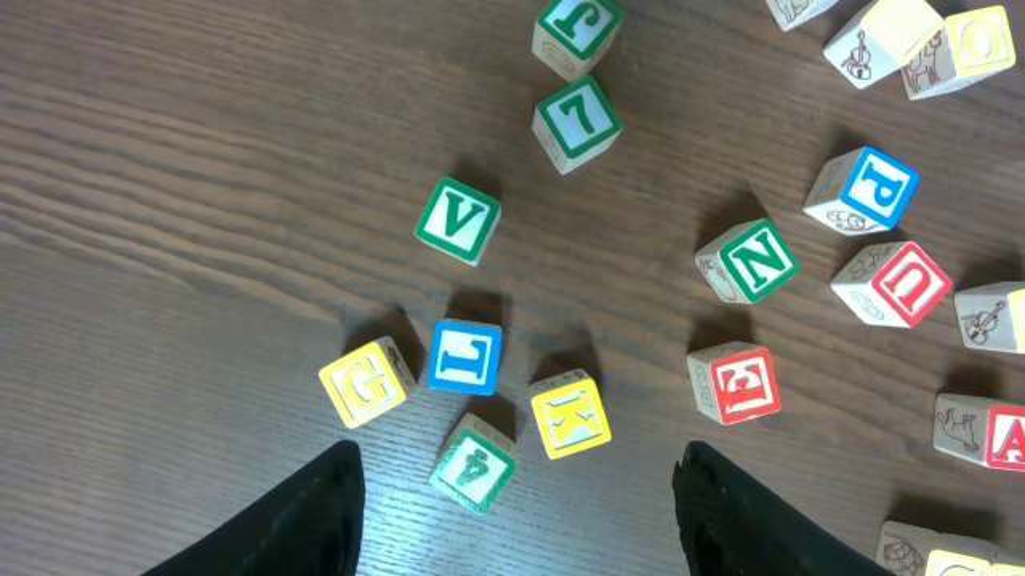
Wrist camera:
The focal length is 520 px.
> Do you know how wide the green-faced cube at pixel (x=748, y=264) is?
about 3.8 centimetres
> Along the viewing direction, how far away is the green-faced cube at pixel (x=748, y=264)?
about 23.7 centimetres
